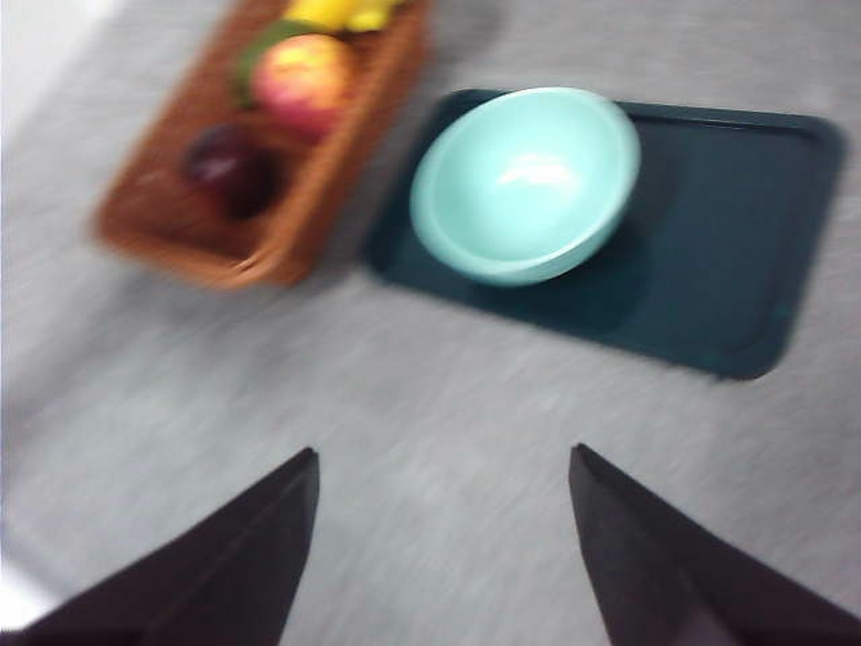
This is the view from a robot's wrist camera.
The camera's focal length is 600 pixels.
[request] If you stood opposite the camera facing the lens, which side is the dark tray @ column 694, row 285 on, right or left?
[reply] left
[request] Assuming grippers parked at each side edge of the image and the closer one picks things up, will the right gripper pick up the dark maroon plum?
[reply] no
[request] Does the right half of the photo contain more or less of the dark maroon plum than the left half?
[reply] less
